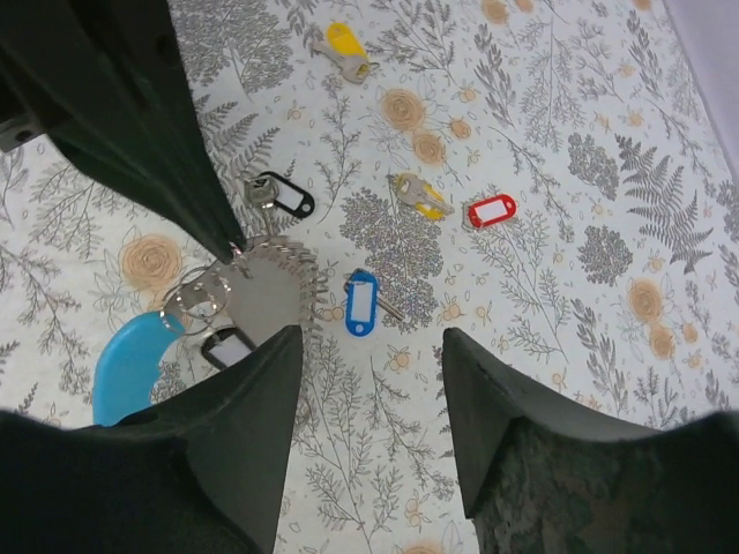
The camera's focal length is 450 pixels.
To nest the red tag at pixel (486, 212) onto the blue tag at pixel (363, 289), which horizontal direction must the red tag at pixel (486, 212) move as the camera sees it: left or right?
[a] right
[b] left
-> b
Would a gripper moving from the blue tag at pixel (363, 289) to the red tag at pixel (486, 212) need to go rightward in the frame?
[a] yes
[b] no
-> a
